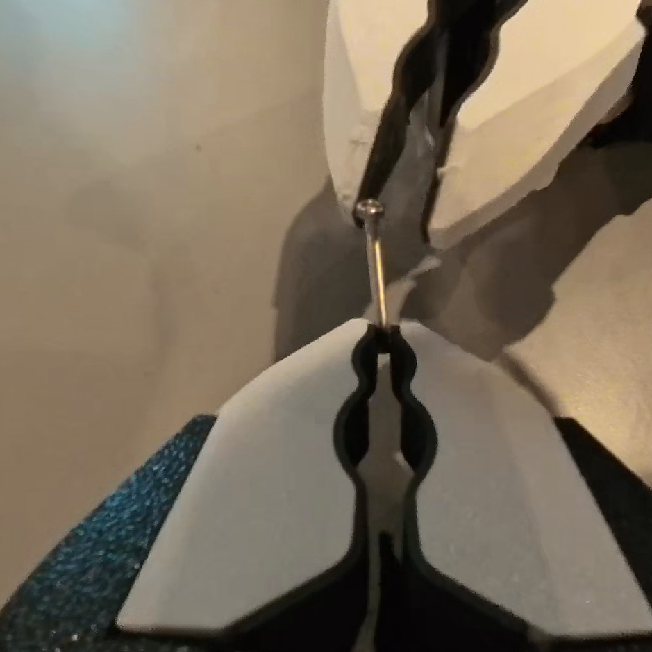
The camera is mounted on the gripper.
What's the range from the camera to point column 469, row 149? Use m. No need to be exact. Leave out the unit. 0.10
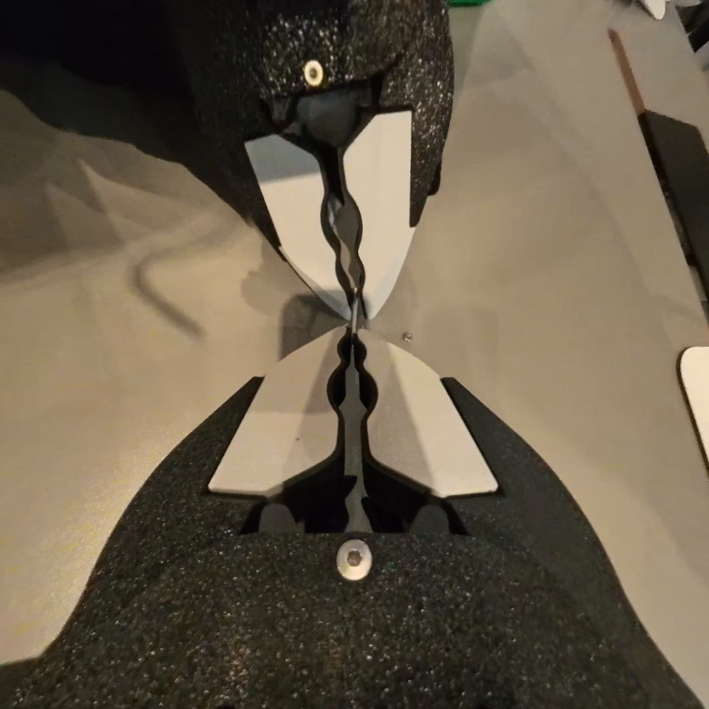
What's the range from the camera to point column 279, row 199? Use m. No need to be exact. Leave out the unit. 0.12
